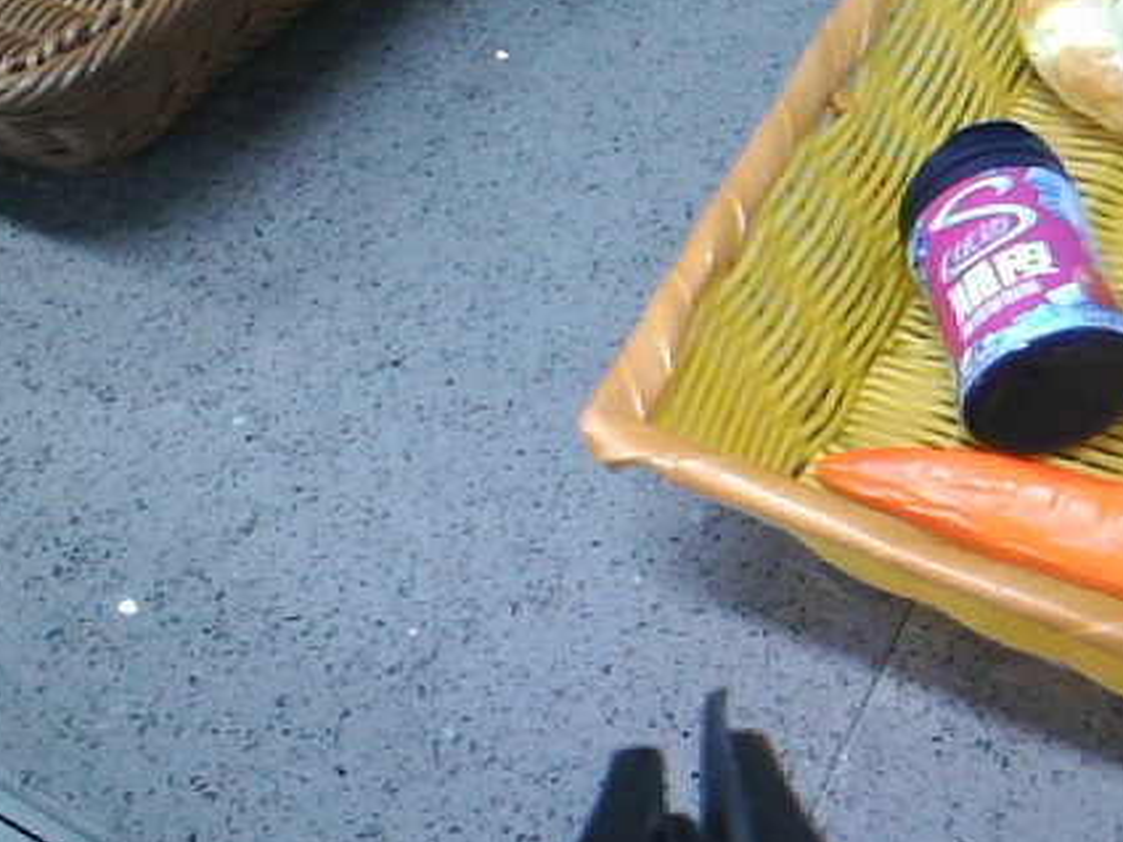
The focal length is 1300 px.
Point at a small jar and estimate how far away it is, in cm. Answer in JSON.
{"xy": [1052, 358], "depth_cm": 31.6}
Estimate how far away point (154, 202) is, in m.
0.424
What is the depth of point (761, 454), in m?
0.326
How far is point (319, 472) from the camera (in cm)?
35.9
